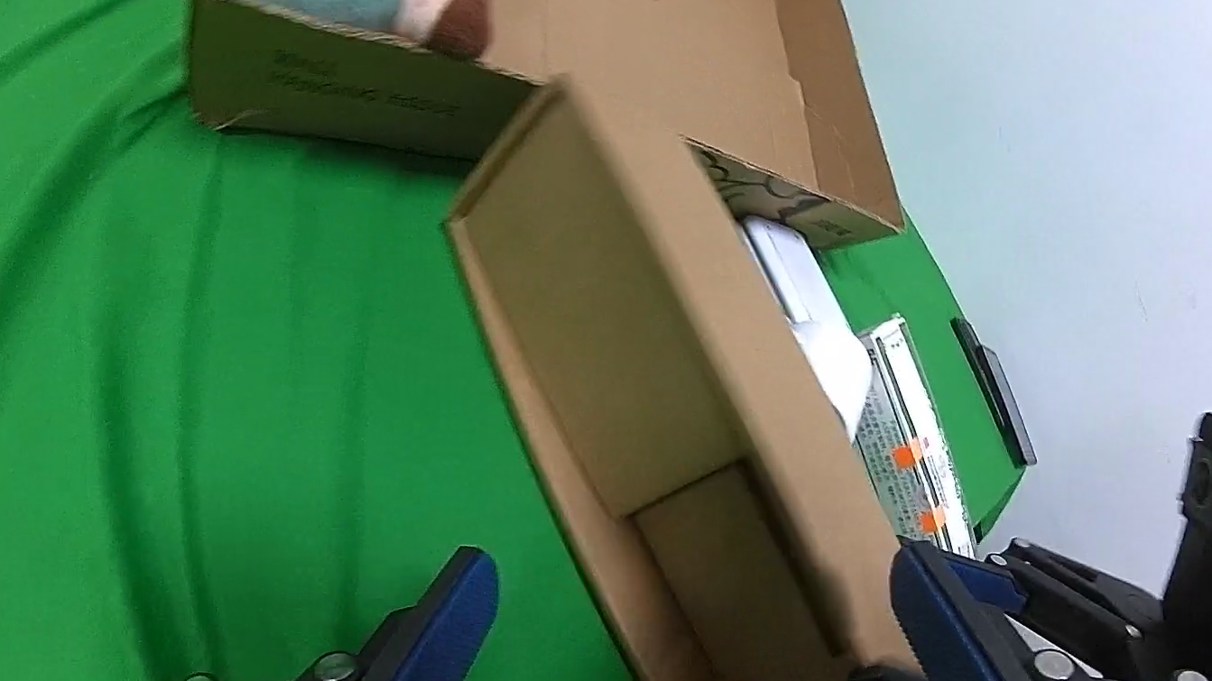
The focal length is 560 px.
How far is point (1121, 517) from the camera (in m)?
0.621
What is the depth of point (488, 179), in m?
0.192
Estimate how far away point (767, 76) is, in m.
0.427
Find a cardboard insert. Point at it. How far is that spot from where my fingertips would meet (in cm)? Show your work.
Where the fingertips would meet: pixel (689, 535), depth ≈ 13.1 cm
Cardboard insert: pixel (704, 480), depth ≈ 16.9 cm
Ahead = object depth - fingertip depth = 16.9 - 13.1 = 3.8 cm
Right of the fingertips ≈ 0.5 cm
Down from the fingertips ≈ -0.7 cm
Distance = sqrt(ahead^2 + right^2 + down^2) = sqrt(3.8^2 + 0.5^2 + (-0.7)^2) = 3.9 cm
